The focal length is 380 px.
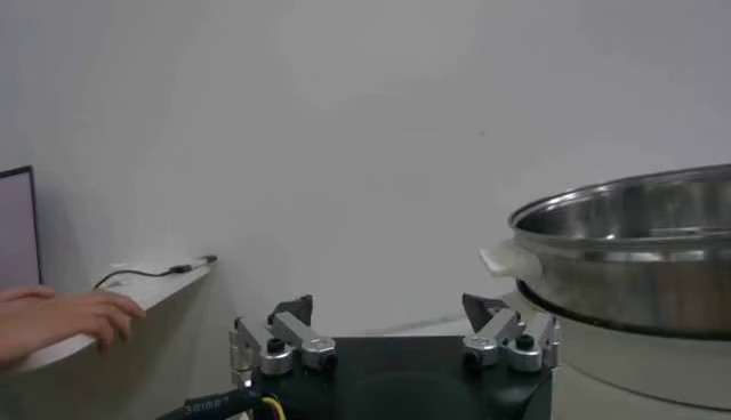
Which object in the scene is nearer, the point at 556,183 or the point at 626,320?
the point at 626,320

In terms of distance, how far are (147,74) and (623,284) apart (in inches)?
31.79

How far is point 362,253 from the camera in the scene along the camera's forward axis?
28.27 inches

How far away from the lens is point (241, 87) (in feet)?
2.277

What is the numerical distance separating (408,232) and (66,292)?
731mm

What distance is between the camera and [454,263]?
27.67 inches

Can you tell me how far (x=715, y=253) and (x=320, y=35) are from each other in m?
0.627

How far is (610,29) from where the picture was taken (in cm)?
61.7

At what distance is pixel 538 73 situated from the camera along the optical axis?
2.091 feet

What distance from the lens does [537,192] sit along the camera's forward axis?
667 millimetres

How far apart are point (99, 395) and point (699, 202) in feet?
3.690

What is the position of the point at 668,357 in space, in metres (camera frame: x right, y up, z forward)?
(0.216, -0.101, 0.266)

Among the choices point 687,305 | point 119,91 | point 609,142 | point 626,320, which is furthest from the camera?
point 119,91

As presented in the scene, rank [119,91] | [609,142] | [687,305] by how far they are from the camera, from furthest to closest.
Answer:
[119,91], [609,142], [687,305]

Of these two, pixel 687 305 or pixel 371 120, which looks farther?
pixel 371 120

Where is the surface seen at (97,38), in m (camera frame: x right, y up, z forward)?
(-0.508, 0.337, 0.707)

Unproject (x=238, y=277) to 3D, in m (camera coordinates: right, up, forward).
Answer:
(-0.255, -0.123, 0.751)

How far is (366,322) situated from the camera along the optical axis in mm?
737

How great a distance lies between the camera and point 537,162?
0.660m

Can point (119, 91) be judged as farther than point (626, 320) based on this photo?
Yes

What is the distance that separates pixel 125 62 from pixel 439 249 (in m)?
0.691

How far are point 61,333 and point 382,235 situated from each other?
481 mm

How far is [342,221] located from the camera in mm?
713
